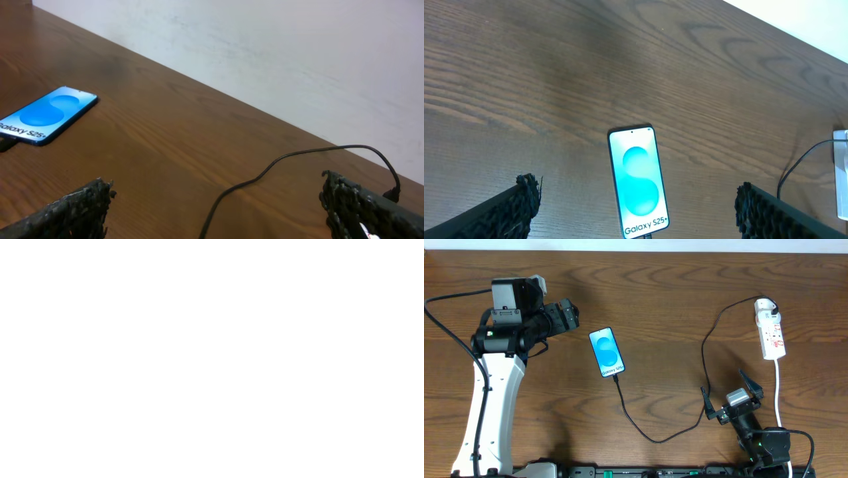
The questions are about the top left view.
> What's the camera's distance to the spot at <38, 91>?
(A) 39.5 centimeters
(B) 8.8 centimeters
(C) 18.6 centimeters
A
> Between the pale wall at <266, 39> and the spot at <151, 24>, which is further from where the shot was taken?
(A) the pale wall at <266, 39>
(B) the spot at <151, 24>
B
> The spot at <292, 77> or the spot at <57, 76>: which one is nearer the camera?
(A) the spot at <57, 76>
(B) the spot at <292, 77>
A
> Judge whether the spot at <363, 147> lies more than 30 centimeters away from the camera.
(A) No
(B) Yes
B
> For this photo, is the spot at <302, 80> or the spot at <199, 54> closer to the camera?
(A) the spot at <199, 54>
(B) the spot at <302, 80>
B
